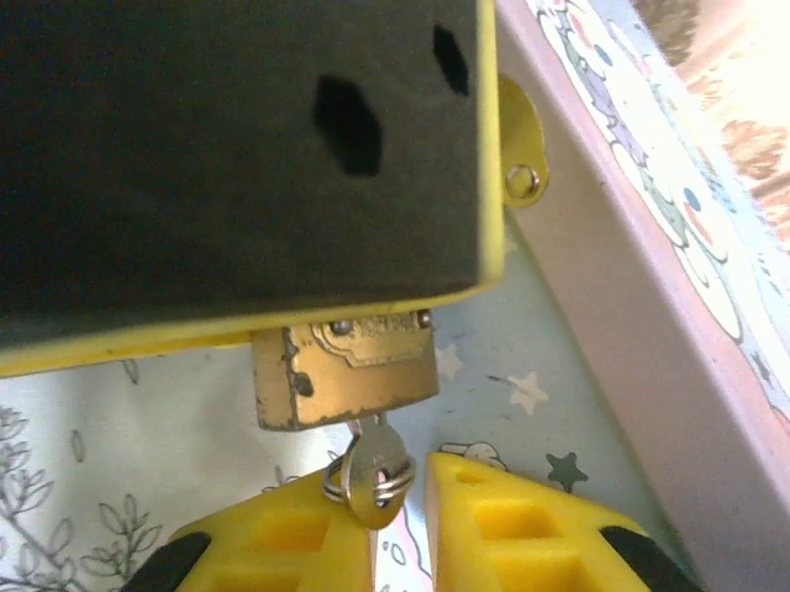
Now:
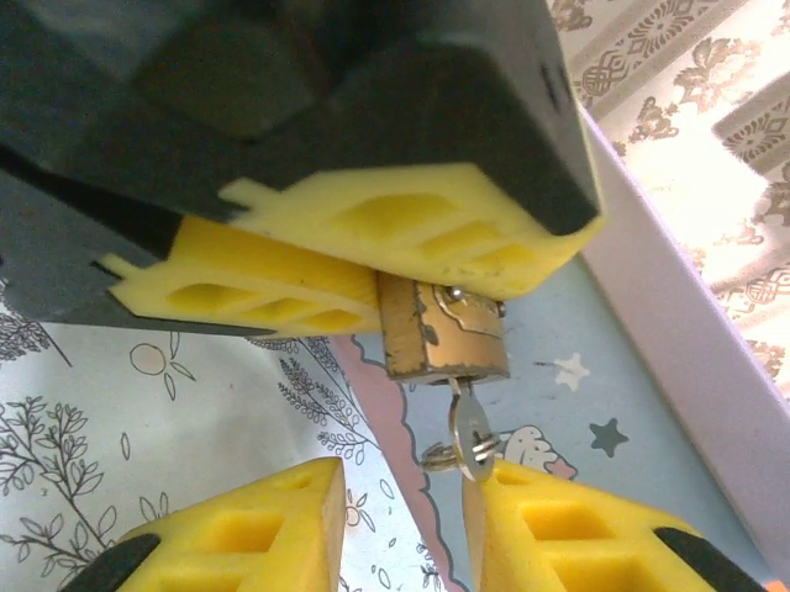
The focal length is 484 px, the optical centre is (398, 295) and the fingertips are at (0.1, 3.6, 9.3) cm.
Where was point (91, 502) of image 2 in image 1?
[39, 518]
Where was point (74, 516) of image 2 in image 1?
[18, 537]
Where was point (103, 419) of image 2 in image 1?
[47, 418]
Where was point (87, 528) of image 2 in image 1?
[35, 549]
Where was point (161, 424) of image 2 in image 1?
[122, 416]
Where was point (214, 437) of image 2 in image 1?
[188, 426]
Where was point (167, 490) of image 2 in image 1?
[133, 491]
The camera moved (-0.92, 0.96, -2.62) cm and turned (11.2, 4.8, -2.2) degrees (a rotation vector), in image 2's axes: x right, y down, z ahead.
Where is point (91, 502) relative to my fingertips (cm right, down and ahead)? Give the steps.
In image 1: (39, 518)
Lens distortion: small
Corrected for the turn = (39, 518) rotated by (-11.2, -4.8, 2.2) degrees = (-92, 651)
Parallax in x = -92 − 91 = -183 px
Pixels from centre = -92 − 398 = -490 px
Depth = (focal length × move right − pixels from centre × move ahead) ÷ parallax = (484 × (-0.92) − (-490) × (-2.62)) ÷ (-183) = (-445.28 − 1283.8) ÷ (-183) = -1729.08 ÷ (-183) = 9.4 cm
Right of the camera ≈ -6.1 cm
Down from the camera ≈ 4.1 cm
Offset = (right, down, depth) − fingertips = (-6.1, 4.1, 9.4) − (0.1, 3.6, 9.3) = (-6.2, 0.5, 0.1) cm
Between the fingers? no
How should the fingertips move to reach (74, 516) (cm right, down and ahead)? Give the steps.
In image 1: (18, 537)
Lens distortion: small
Corrected for the turn = (18, 537) rotated by (-11.2, -4.8, 2.2) degrees = (-125, 678)
Parallax in x = -125 − 74 = -199 px
Pixels from centre = -125 − 398 = -523 px
Depth = (focal length × move right − pixels from centre × move ahead) ÷ parallax = (484 × (-0.92) − (-523) × (-2.62)) ÷ (-199) = (-445.28 − 1370.26) ÷ (-199) = -1815.54 ÷ (-199) = 9.1 cm
Right of the camera = (x − centre x) × depth ÷ focal length = (74 − 398) × 9.1 ÷ 484 = -6.1 cm
Down from the camera = (y − centre y) × depth ÷ focal length = (516 − 295) × 9.1 ÷ 484 = 4.2 cm
Offset = (right, down, depth) − fingertips = (-6.1, 4.2, 9.1) − (0.1, 3.6, 9.3) = (-6.2, 0.6, -0.2) cm
Between the fingers? no
